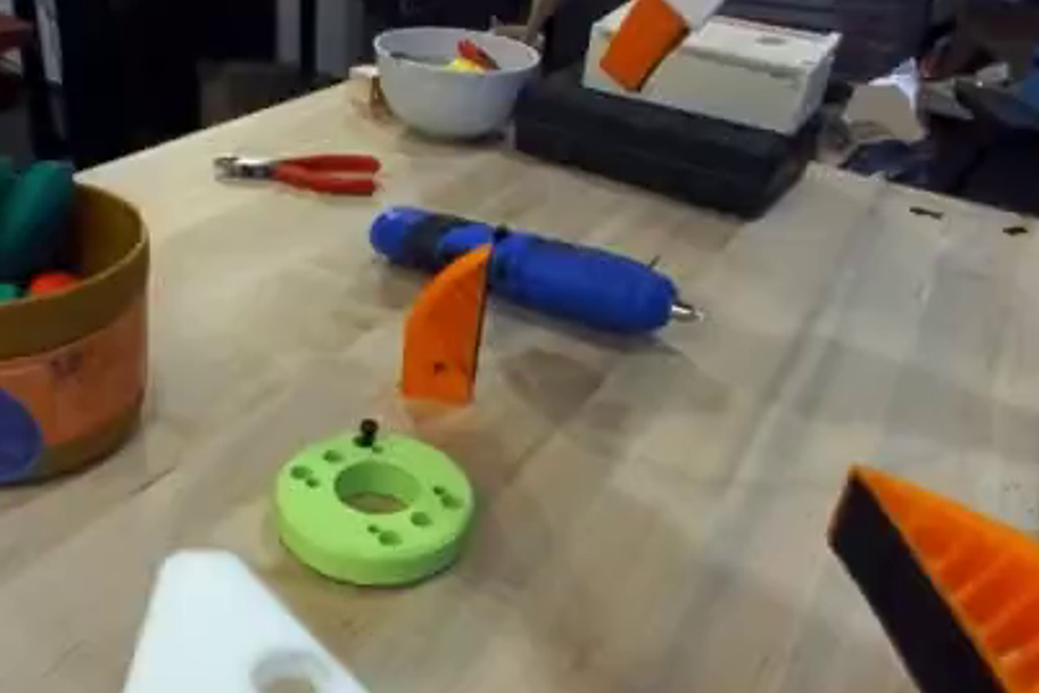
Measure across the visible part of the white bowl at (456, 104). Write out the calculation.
Actual span ≈ 12.3 cm
Opposite edges: (380, 76), (519, 90)
Apparent span = √((519 − 380)² + (90 − 76)²) = 140 px
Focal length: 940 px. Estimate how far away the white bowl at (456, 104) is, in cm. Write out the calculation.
Depth = focal length × actual span / apparent span = 940 × 12.3 / 140 = 82.6 cm
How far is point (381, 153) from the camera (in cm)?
83.0
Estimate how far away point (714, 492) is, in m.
0.470
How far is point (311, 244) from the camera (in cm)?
66.5
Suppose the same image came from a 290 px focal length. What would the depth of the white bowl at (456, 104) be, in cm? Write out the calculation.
Depth = focal length × actual span / apparent span = 290 × 12.3 / 140 = 25.5 cm
